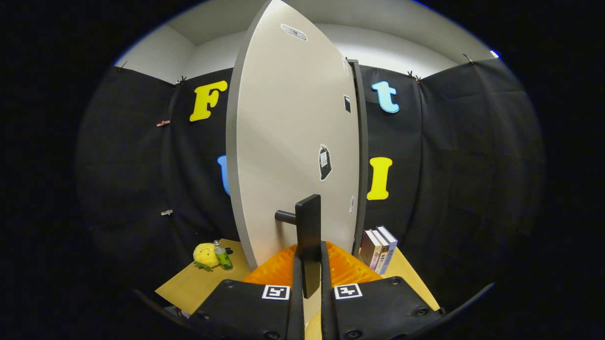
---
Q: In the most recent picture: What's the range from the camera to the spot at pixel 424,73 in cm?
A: 80.9 cm
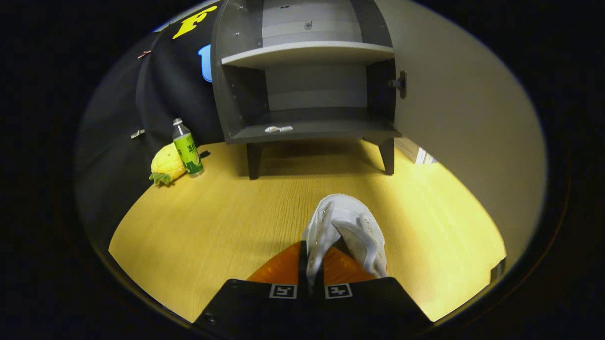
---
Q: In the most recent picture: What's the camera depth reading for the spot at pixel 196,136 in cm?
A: 64.5 cm
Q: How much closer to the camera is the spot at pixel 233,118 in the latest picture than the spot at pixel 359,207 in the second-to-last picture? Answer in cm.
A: 10.1 cm
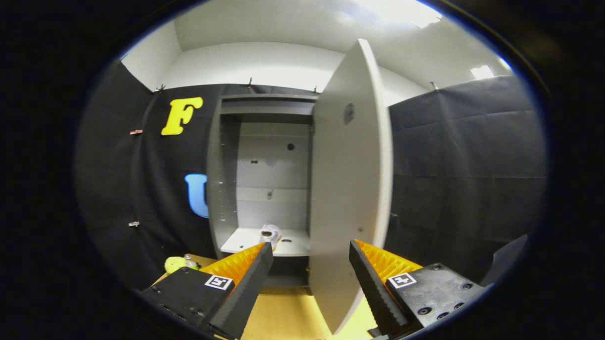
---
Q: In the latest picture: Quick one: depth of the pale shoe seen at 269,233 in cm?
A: 60.0 cm
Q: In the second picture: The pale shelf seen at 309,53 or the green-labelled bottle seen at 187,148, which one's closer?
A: The pale shelf
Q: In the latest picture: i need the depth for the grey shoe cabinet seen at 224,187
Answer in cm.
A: 57.2 cm
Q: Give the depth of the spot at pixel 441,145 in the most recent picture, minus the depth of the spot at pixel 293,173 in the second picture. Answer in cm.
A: 28.1 cm
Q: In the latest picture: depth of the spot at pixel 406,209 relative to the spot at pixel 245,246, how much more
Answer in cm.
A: 39.0 cm
